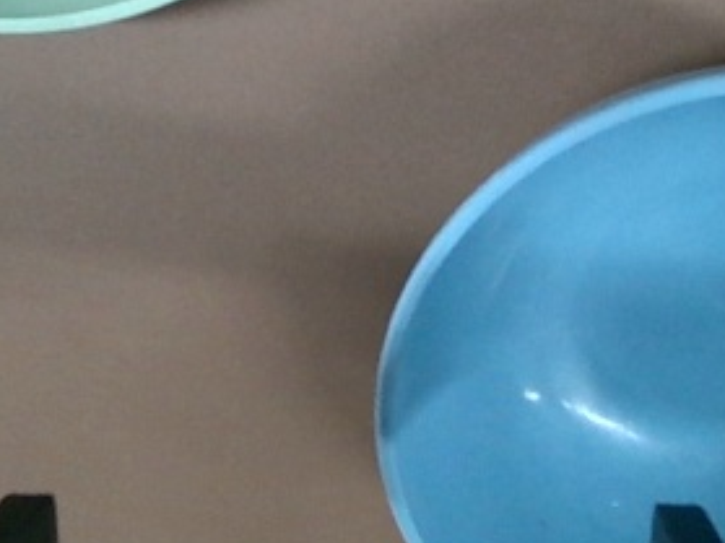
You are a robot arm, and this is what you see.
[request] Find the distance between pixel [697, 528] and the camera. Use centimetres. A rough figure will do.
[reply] 14 centimetres.
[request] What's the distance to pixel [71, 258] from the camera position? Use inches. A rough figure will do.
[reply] 10 inches.
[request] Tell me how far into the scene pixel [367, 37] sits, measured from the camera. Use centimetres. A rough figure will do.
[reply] 21 centimetres.
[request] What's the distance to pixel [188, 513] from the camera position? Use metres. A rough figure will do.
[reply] 0.28 metres.
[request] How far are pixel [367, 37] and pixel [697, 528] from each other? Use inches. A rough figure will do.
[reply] 5 inches.
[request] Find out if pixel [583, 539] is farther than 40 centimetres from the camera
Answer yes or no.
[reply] No.
